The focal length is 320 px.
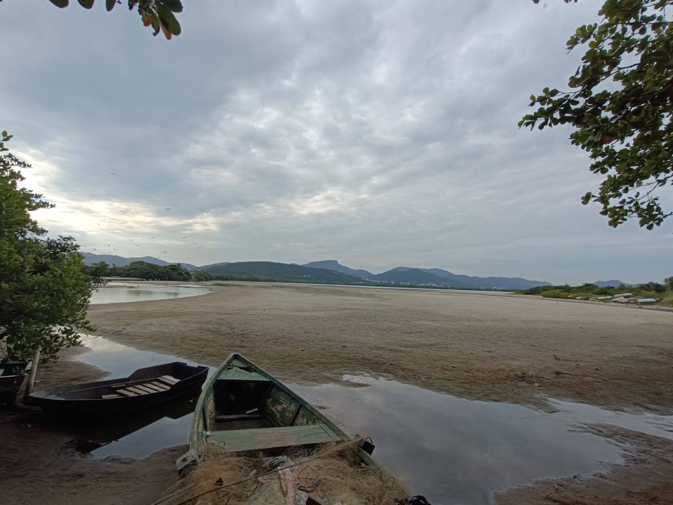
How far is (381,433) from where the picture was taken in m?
5.93

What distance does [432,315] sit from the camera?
80.9 feet

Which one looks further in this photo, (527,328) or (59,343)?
(527,328)

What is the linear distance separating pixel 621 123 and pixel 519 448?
5.28 metres

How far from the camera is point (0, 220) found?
4965 millimetres

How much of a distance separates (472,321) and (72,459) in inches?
840

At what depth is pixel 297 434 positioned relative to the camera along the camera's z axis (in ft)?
14.9

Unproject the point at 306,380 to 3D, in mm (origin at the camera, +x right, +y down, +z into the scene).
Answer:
(-823, 3456, 8648)

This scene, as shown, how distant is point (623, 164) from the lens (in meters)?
6.38

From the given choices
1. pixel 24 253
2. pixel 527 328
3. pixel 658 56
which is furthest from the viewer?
pixel 527 328

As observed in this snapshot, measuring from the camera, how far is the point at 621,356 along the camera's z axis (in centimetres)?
1195

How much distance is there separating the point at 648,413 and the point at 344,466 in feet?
24.8

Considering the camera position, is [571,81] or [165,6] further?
[571,81]

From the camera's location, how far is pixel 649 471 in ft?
15.6

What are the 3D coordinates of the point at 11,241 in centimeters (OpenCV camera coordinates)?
(-564, -19, 557)

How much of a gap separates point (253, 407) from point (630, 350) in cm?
1516

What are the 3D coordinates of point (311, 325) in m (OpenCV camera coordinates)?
(-1.37, 4.00, 17.48)

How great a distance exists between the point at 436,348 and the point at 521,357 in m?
2.94

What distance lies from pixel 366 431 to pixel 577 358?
9.93 meters

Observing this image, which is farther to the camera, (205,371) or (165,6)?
(205,371)

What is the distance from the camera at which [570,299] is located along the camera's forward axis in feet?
188

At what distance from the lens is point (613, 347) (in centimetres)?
1357

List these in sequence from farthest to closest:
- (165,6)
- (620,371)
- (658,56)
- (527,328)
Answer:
(527,328) → (620,371) → (658,56) → (165,6)
